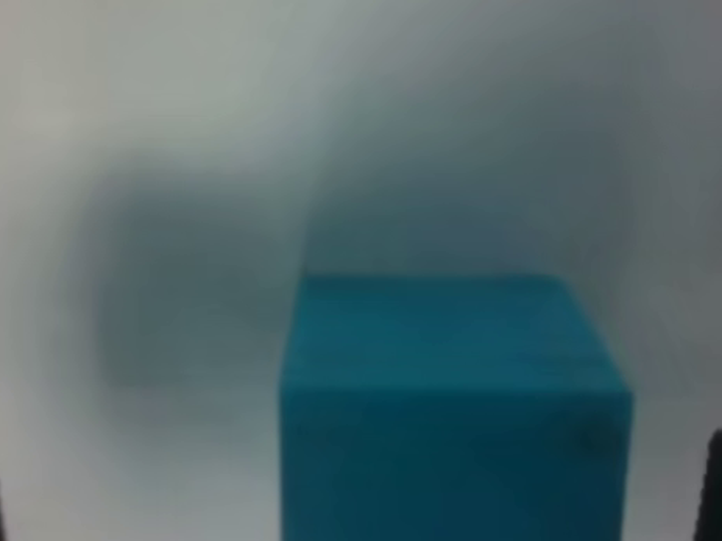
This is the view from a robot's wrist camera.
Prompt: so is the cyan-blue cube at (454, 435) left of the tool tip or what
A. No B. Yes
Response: A.

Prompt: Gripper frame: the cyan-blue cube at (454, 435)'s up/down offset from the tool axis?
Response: 1.3 cm up

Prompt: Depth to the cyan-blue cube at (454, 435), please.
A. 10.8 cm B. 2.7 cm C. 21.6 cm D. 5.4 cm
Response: A.

